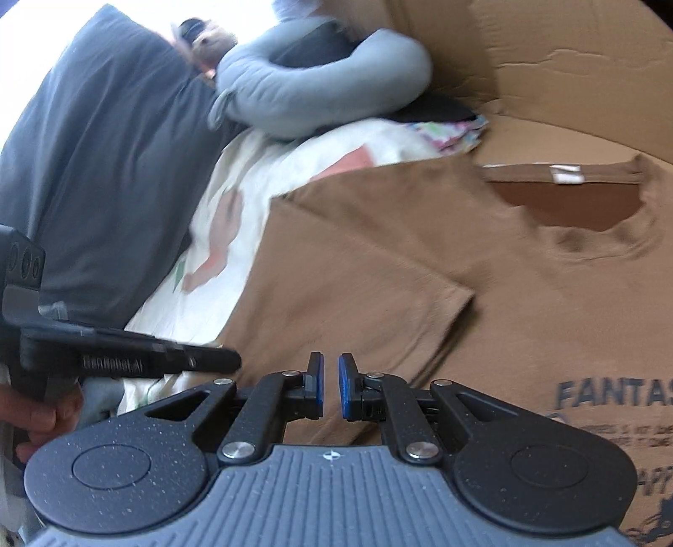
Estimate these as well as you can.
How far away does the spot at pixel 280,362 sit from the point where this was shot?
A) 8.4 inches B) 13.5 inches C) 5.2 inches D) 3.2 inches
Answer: A)
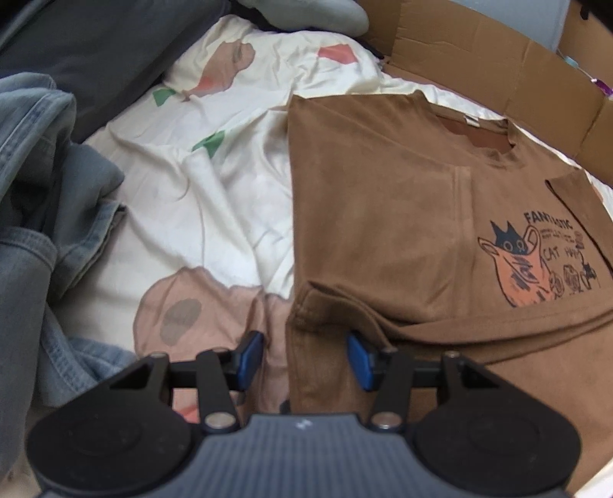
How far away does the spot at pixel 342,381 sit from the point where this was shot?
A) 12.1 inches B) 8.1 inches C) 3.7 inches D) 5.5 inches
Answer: D)
